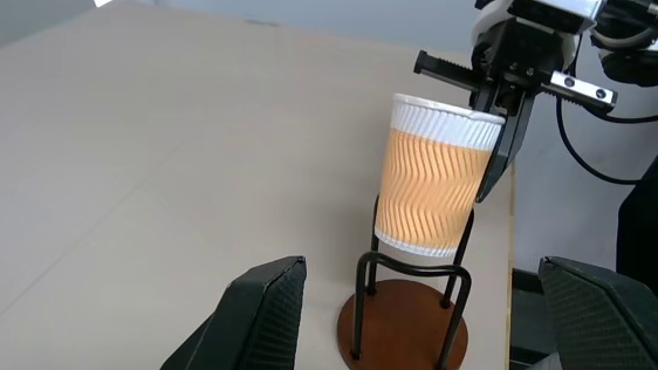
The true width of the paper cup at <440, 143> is 55 mm.
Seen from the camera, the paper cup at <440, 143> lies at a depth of 243 mm.
